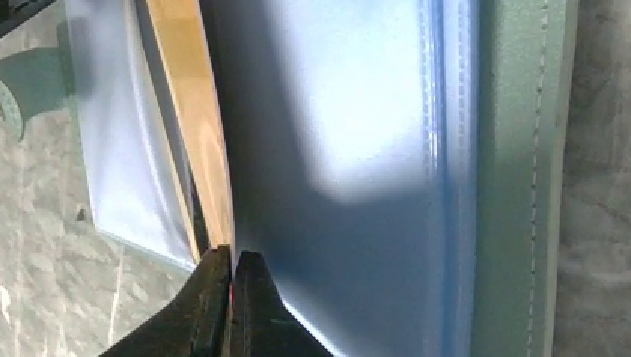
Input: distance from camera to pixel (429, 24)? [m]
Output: 0.100 metres
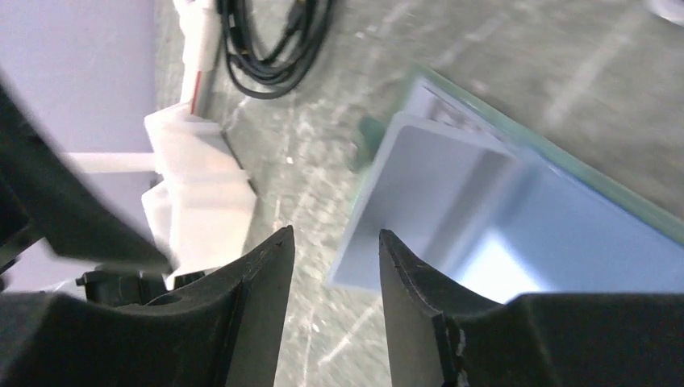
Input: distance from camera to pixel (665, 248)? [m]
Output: 0.113 metres
